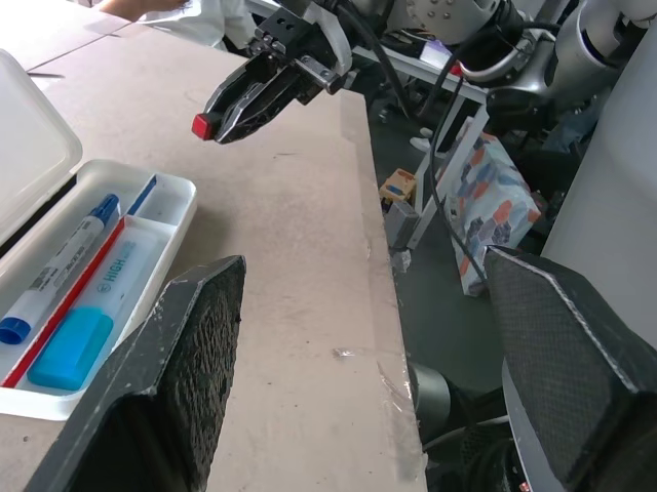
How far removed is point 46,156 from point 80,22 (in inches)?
16.03

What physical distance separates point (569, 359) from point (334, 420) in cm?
16.9

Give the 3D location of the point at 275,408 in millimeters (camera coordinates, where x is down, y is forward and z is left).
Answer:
(85, 210, 27)

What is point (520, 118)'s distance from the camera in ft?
1.123

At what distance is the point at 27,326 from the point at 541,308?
0.226 m

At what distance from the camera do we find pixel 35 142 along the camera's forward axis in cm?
25.7

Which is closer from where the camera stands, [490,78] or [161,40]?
[490,78]

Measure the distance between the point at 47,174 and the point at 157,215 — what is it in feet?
0.235

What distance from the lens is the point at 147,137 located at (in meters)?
0.376

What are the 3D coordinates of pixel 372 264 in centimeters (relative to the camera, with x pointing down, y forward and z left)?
(1.4, 32.6, -3.5)

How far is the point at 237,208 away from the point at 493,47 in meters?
0.244

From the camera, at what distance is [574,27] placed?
0.957 feet

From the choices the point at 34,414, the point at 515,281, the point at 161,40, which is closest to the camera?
the point at 515,281

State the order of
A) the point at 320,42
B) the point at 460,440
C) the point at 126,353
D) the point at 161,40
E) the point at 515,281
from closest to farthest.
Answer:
the point at 126,353 → the point at 515,281 → the point at 320,42 → the point at 460,440 → the point at 161,40

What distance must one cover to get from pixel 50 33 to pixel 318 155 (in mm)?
367

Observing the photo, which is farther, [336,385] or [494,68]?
[494,68]

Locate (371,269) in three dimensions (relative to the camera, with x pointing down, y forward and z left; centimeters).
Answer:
(1.8, 32.3, -3.4)

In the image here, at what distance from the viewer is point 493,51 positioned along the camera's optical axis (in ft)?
1.059

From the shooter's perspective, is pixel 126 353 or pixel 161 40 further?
pixel 161 40

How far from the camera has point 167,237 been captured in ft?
0.900

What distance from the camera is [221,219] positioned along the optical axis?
316 millimetres

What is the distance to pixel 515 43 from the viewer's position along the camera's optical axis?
1.052 feet

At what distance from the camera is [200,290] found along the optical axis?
0.241 ft
